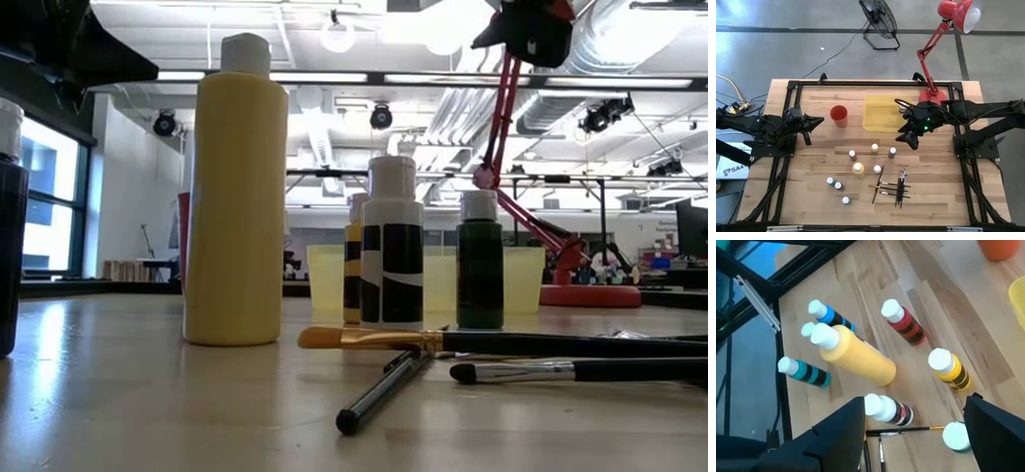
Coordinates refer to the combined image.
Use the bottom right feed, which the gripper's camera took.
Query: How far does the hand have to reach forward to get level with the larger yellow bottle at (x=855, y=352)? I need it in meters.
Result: That'd be 0.201 meters.
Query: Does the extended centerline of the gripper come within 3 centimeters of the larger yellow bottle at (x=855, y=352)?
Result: No
